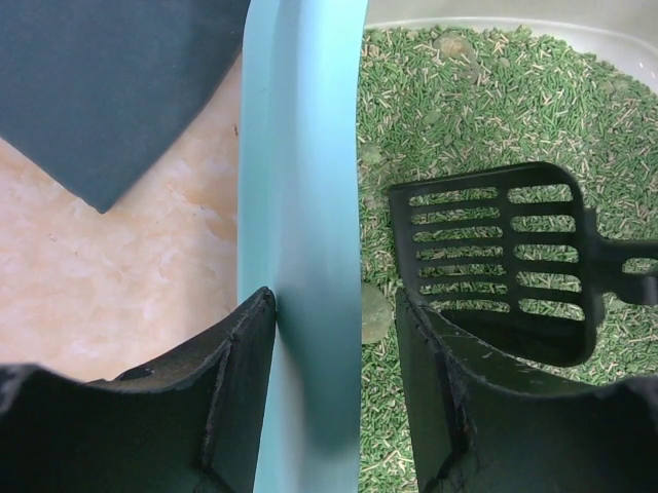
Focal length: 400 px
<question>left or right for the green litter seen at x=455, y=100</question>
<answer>Right.</answer>
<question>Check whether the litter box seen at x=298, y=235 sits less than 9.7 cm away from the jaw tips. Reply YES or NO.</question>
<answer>YES</answer>
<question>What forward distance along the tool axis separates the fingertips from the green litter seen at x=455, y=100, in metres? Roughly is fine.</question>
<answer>0.16 m in the pointing direction.</answer>
